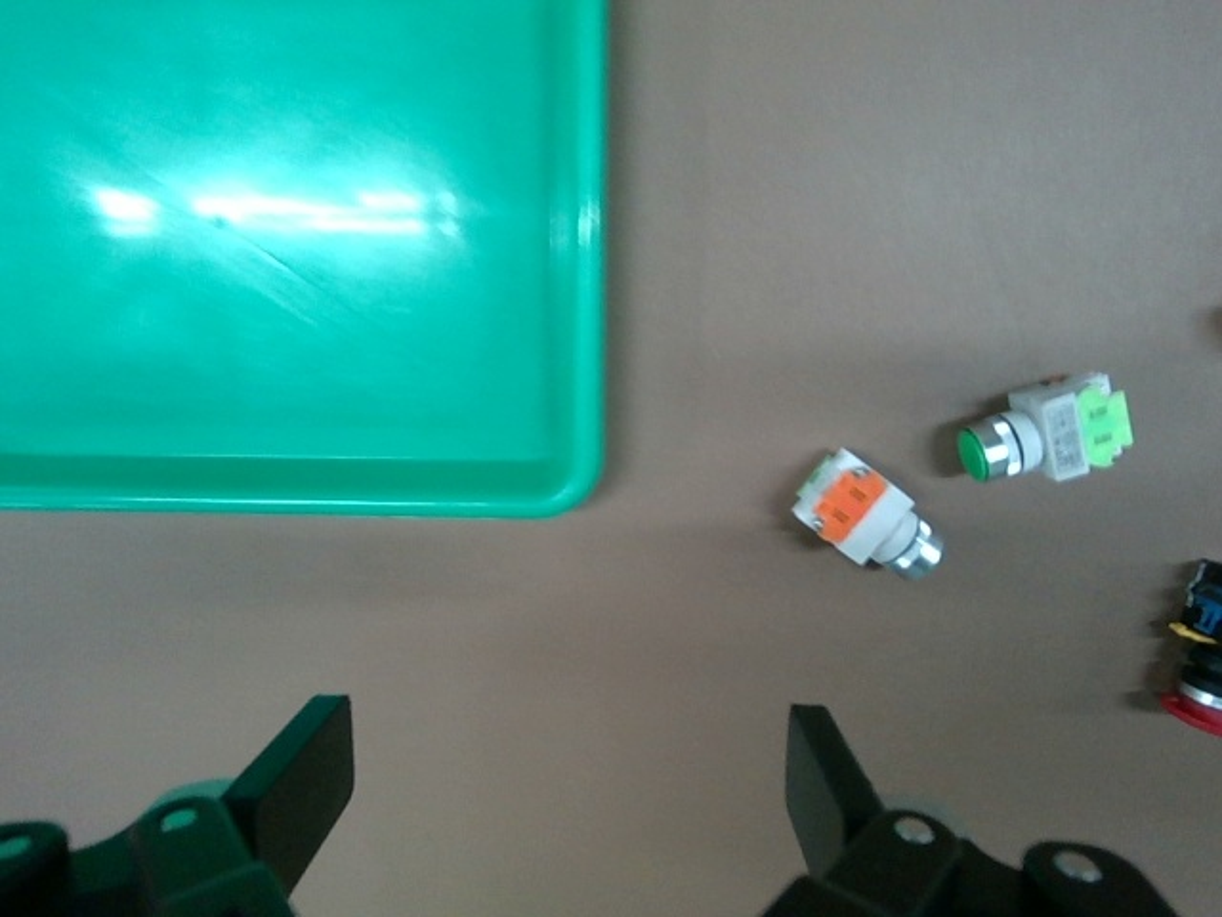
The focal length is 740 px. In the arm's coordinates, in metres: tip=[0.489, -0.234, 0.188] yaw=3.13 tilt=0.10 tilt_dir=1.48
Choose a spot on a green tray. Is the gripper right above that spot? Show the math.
Green tray: pixel (302, 230)
Where the gripper would land: (598, 522)
Gap right in the picture ≈ -0.126 m
Gap up in the picture ≈ 0.137 m
Picture right, in the arm's axes = (cos(yaw), sin(yaw)) = (cos(3.13), sin(3.13)) = (-1.000, 0.012)
Picture up, in the arm's axes = (-sin(yaw), cos(yaw)) = (-0.012, -1.000)
Move = gap right · picture right + gap up · picture up = -0.126 · (-1.000, 0.012) + 0.137 · (-0.012, -1.000) = (0.124, -0.139) m
New position = tip + move = (0.489, -0.234) + (0.124, -0.139) = (0.613, -0.373) m
Length of the move = √(0.124² + (-0.139)²) = 0.186 m
Lined up (within 0.02 m)? 0.186 ≥ 0.02, so no
